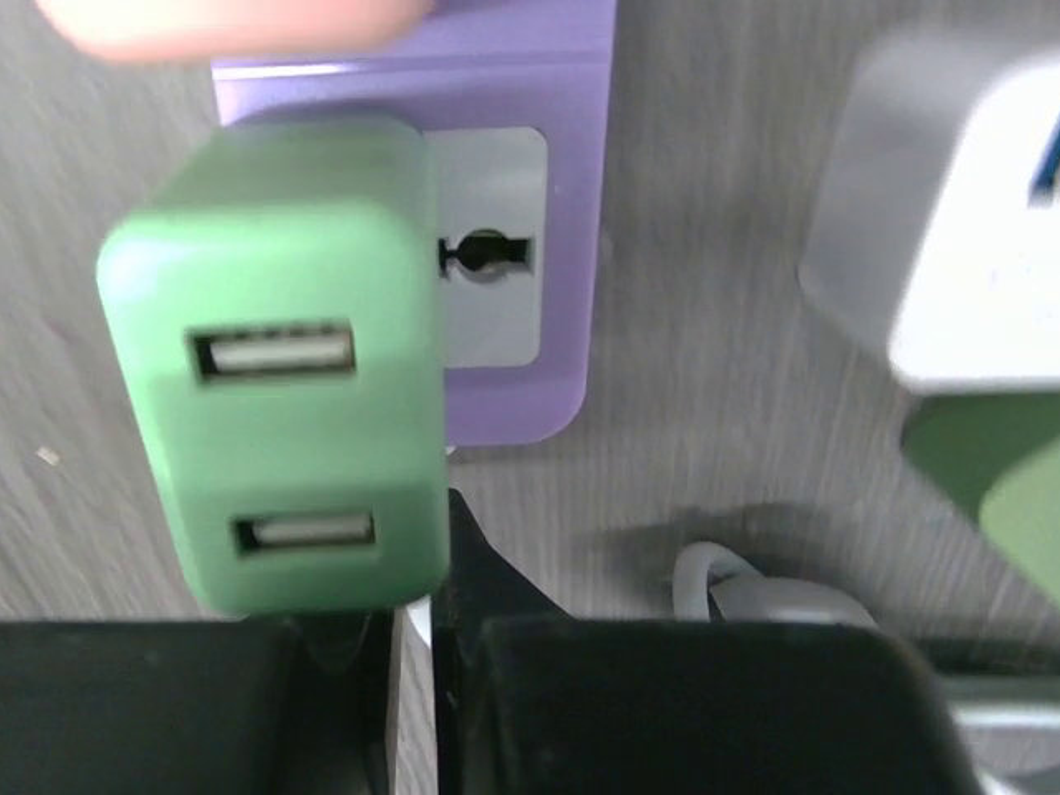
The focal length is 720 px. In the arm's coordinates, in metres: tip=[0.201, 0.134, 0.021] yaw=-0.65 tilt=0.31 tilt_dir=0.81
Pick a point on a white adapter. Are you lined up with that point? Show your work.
White adapter: pixel (969, 265)
Going straight down, the gripper lands at: (411, 456)
Error right in the picture ≈ 0.080 m
Error up in the picture ≈ 0.058 m
Picture right, in the arm's axes = (cos(yaw), sin(yaw)) = (cos(-0.65), sin(-0.65)) = (0.796, -0.605)
Picture up, in the arm's axes = (-sin(yaw), cos(yaw)) = (0.605, 0.796)
Move = error right × picture right + error up × picture up = 0.080 × (0.796, -0.605) + 0.058 × (0.605, 0.796) = (0.099, -0.002) m
New position = tip + move = (0.201, 0.134) + (0.099, -0.002) = (0.300, 0.132) m
Distance to move = √(0.099² + (-0.002)²) = 0.099 m
Lined up (within 0.02 m)? 0.099 ≥ 0.02, so no
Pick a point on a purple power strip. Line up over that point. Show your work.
Purple power strip: pixel (501, 65)
Going straight down, the gripper lands at: (411, 456)
Error right in the picture ≈ 0.011 m
Error up in the picture ≈ 0.084 m
Picture right, in the arm's axes = (cos(yaw), sin(yaw)) = (cos(-0.65), sin(-0.65)) = (0.796, -0.605)
Picture up, in the arm's axes = (-sin(yaw), cos(yaw)) = (0.605, 0.796)
Move = error right × picture right + error up × picture up = 0.011 × (0.796, -0.605) + 0.084 × (0.605, 0.796) = (0.060, 0.060) m
New position = tip + move = (0.201, 0.134) + (0.060, 0.060) = (0.261, 0.194) m
Distance to move = √(0.060² + 0.060²) = 0.085 m
Lined up to begin with (within 0.02 m)? 0.085 ≥ 0.02, so no
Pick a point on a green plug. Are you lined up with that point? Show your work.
Green plug: pixel (272, 274)
Going straight down, the gripper lands at: (411, 456)
Error right in the picture ≈ -0.011 m
Error up in the picture ≈ 0.074 m
Picture right, in the arm's axes = (cos(yaw), sin(yaw)) = (cos(-0.65), sin(-0.65)) = (0.796, -0.605)
Picture up, in the arm's axes = (-sin(yaw), cos(yaw)) = (0.605, 0.796)
Move = error right × picture right + error up × picture up = -0.011 × (0.796, -0.605) + 0.074 × (0.605, 0.796) = (0.036, 0.066) m
New position = tip + move = (0.201, 0.134) + (0.036, 0.066) = (0.237, 0.200) m
Distance to move = √(0.036² + 0.066²) = 0.075 m
Lined up (within 0.02 m)? 0.075 ≥ 0.02, so no
